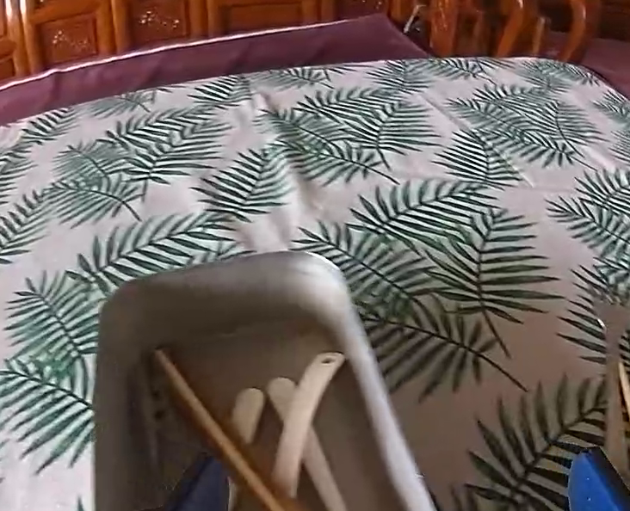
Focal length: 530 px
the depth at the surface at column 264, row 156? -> 18.2 inches
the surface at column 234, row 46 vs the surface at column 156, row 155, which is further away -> The surface at column 234, row 46
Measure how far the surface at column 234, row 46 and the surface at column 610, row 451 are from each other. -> 41.0 inches
